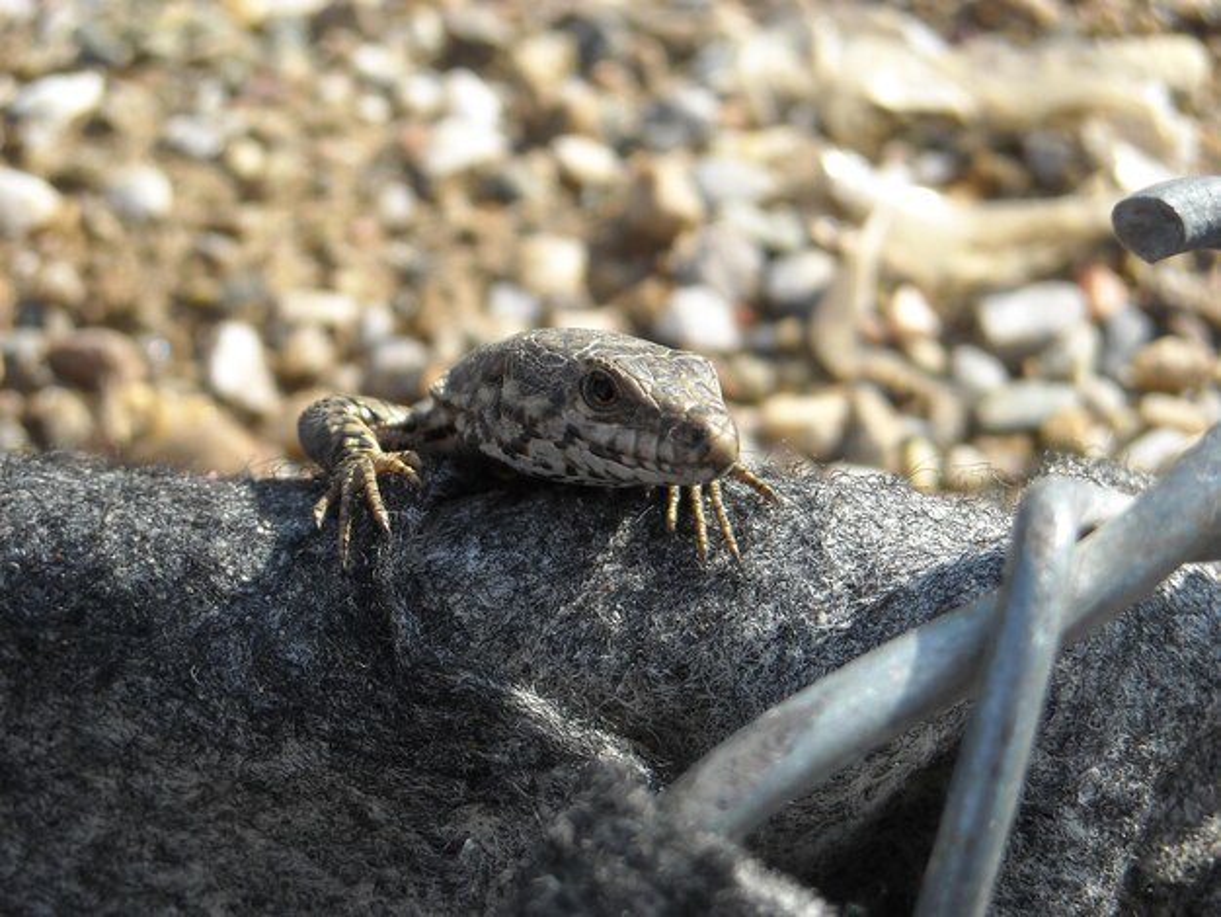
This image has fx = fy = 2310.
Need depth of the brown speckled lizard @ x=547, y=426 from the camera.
approx. 13.6 cm

